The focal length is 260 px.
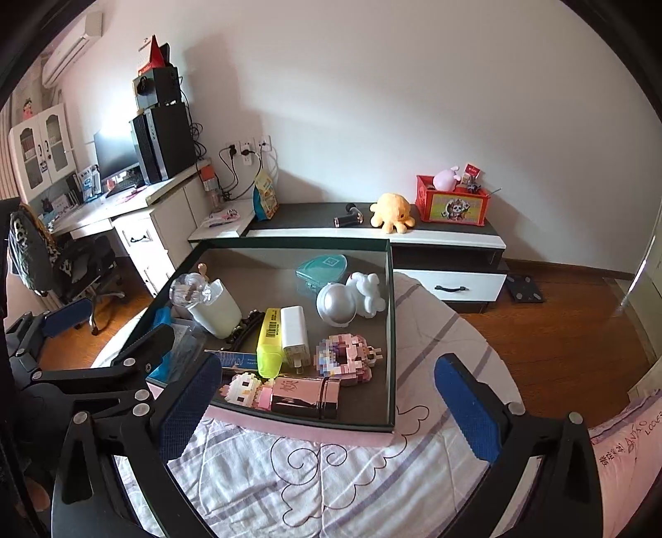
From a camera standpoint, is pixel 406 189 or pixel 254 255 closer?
pixel 254 255

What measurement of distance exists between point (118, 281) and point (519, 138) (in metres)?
2.850

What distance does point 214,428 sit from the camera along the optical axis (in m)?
0.194

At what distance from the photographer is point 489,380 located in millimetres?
202

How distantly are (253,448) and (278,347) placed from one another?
0.097m

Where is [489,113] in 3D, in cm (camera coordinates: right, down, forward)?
(78.7, -82.1, 83.3)

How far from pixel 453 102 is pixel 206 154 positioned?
50.13 inches

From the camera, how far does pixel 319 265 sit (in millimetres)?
312

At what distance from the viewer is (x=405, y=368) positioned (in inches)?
9.11

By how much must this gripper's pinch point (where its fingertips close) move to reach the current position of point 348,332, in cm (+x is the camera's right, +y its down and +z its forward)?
(2.3, 1.5, 13.7)

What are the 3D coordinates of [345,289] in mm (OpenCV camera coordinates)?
(20, 6, 264)

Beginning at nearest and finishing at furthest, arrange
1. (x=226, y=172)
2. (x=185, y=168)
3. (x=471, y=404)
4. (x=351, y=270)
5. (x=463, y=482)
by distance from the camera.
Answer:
(x=471, y=404) < (x=463, y=482) < (x=351, y=270) < (x=185, y=168) < (x=226, y=172)

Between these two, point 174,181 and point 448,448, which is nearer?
point 448,448

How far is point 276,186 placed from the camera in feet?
4.088

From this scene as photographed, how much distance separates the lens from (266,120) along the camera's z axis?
1020 millimetres

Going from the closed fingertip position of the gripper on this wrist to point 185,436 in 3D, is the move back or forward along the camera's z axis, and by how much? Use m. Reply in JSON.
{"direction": "back", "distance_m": 0.057}

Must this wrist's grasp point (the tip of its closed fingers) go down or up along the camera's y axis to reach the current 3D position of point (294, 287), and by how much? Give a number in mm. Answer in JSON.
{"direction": "up", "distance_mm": 32}

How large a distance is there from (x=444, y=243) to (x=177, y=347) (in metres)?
0.975

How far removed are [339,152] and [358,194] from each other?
0.242 metres

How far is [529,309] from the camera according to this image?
1.095 m

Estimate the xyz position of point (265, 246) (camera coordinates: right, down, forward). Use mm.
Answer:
(-83, -51, 343)

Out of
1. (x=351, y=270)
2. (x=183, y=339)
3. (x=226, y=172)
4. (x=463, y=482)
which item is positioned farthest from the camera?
(x=226, y=172)

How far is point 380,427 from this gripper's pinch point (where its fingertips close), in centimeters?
6.9

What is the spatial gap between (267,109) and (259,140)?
168 millimetres

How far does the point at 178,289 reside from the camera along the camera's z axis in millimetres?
254

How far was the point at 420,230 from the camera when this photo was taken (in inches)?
39.55
